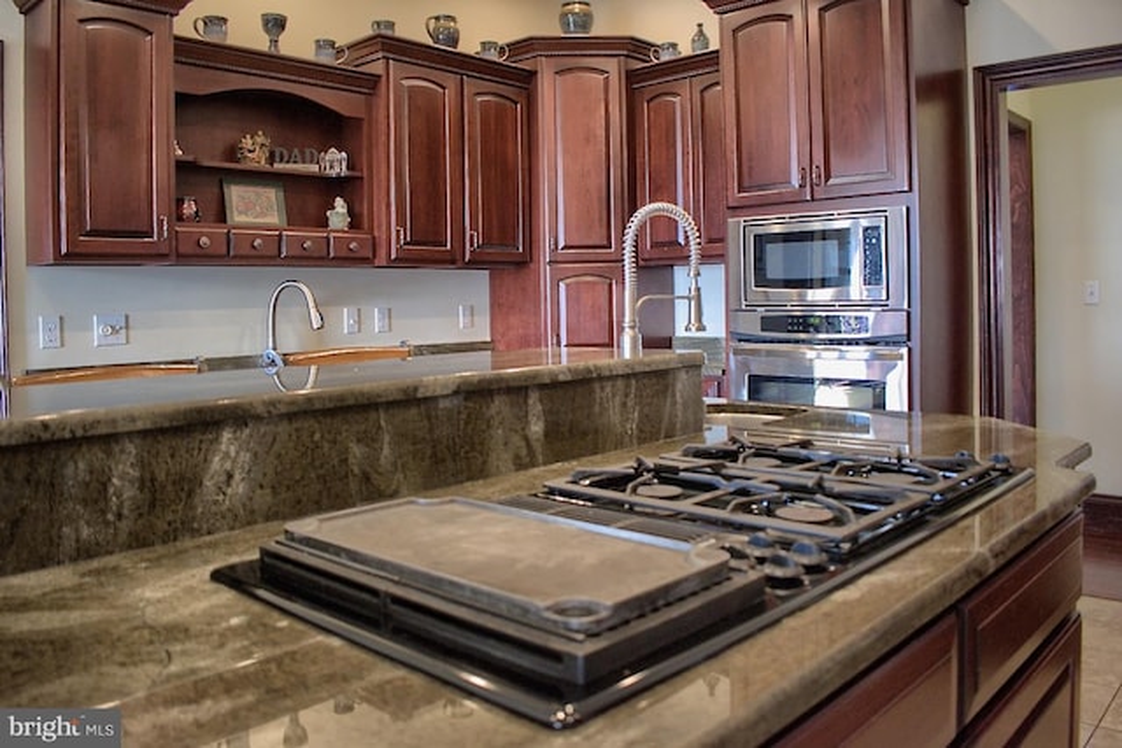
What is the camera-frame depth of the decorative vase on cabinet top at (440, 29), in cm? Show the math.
Edge pixels: (444, 14), (444, 47)
Real span parallel to the image plane ~ 15.7 cm
Span in the image = 47 - 14 = 33 px
Focal length ~ 950 px
Distance = focal length * real span / span in the image = 950 * 15.7 / 33 = 452.0 cm
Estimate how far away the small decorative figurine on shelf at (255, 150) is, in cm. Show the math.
Edge pixels: (259, 130), (259, 166)
Real span parallel to the image plane ~ 15.0 cm
Span in the image = 166 - 130 = 36 px
Distance = focal length * real span / span in the image = 950 * 15.0 / 36 = 395.8 cm
